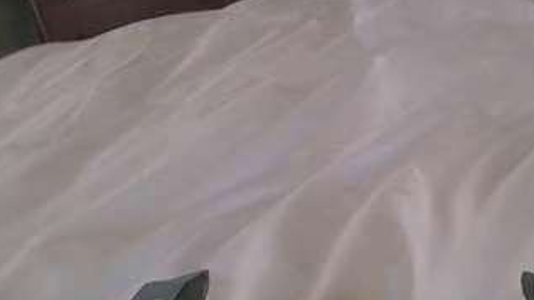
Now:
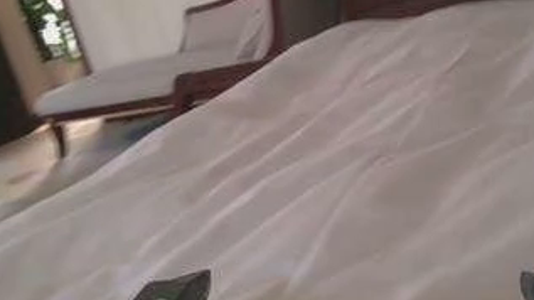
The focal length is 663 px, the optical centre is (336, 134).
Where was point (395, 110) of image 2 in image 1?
[59, 110]
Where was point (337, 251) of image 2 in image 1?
out of view
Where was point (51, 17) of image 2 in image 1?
out of view
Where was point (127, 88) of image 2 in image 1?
out of view
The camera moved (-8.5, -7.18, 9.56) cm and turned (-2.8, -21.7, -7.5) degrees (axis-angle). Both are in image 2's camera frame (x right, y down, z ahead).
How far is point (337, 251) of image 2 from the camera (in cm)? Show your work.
In image 1: out of view, so can't triangulate
Depth by eye ≈ 53.4 cm
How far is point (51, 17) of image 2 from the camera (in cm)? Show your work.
In image 1: out of view, so can't triangulate
Depth by eye ≈ 509.0 cm
